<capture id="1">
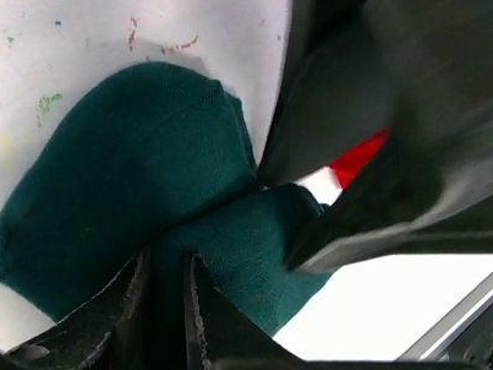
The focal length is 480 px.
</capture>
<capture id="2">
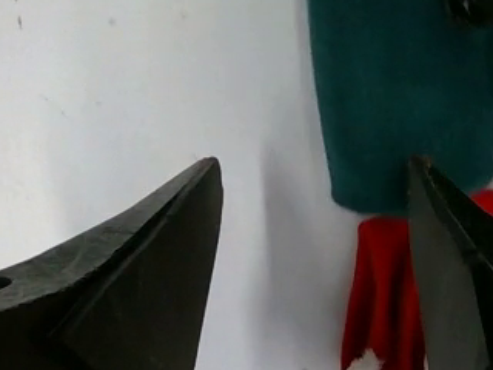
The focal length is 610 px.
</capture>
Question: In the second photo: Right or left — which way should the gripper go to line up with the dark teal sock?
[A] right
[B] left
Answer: A

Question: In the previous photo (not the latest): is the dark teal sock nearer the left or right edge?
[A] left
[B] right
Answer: A

